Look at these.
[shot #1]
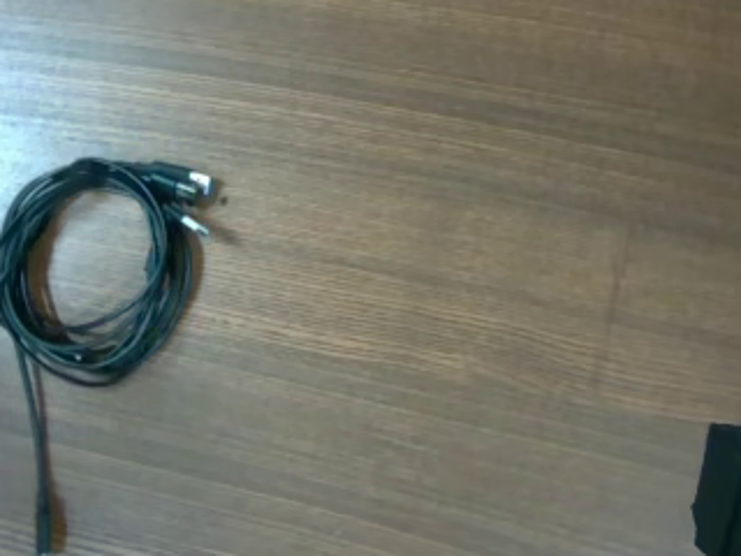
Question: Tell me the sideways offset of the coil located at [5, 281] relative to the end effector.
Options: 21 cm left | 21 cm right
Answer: 21 cm left

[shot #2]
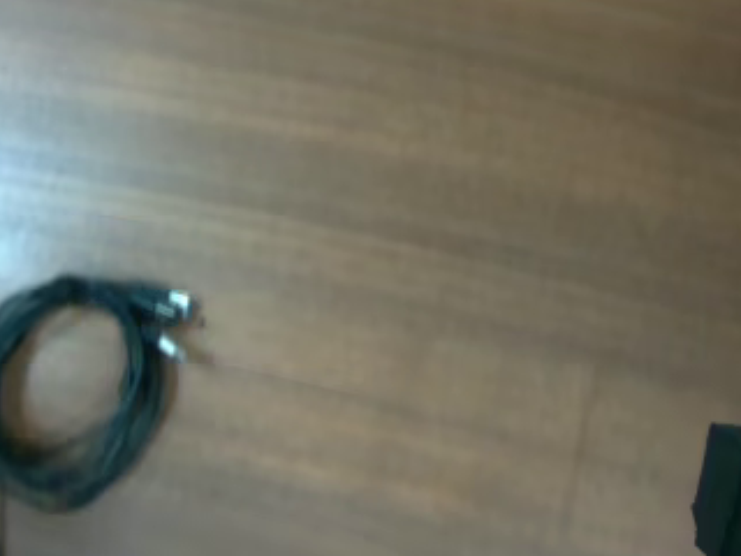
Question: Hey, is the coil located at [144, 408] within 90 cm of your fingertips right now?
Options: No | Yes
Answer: Yes

